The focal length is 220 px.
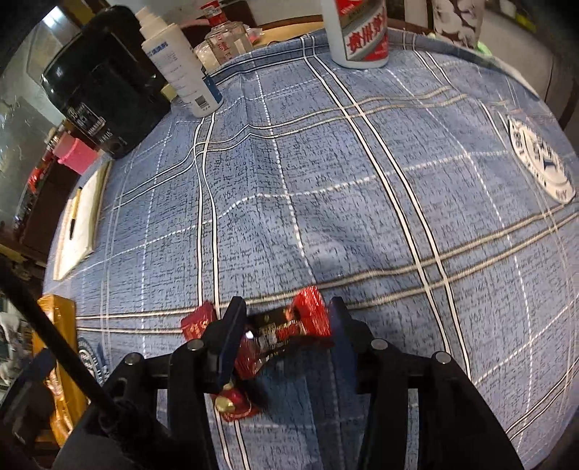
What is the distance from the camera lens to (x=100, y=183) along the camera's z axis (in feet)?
0.829

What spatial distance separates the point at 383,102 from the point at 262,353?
0.229m

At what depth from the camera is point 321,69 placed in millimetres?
206

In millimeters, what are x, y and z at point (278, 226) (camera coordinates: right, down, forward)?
(-6, -11, 139)

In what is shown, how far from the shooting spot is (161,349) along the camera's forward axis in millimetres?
146

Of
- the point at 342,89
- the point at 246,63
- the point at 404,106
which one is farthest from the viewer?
the point at 246,63

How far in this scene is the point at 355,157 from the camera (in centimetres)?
15.6

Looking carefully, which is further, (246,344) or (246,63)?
(246,63)

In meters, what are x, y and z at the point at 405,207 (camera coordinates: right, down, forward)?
(0.079, -0.025, 0.133)

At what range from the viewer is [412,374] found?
6.2 cm

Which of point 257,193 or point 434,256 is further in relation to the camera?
point 257,193

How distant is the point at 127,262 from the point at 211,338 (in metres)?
0.173

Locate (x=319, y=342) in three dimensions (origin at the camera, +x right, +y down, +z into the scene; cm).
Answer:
(1.8, 5.4, 11.3)

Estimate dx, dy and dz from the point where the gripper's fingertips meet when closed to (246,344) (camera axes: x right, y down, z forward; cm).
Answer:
(-2.3, 1.8, -1.8)

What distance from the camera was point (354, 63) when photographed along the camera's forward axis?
18.7 cm

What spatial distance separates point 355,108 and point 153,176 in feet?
0.756

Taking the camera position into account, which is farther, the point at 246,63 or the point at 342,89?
the point at 246,63

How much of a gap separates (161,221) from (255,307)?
0.423ft

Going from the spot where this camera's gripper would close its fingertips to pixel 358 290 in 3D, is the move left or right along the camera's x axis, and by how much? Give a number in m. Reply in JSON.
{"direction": "right", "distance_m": 0.039}

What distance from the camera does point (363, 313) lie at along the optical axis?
4.49 inches

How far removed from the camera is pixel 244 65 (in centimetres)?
22.1

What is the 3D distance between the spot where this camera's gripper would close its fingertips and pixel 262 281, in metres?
0.025

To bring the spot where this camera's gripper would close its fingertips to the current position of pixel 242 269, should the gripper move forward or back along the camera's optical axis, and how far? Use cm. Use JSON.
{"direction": "forward", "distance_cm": 2.1}

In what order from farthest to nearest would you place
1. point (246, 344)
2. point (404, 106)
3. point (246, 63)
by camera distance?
point (246, 63) → point (404, 106) → point (246, 344)

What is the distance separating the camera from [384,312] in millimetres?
112

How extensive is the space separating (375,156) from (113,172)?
380mm

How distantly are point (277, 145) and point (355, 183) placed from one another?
0.077 meters
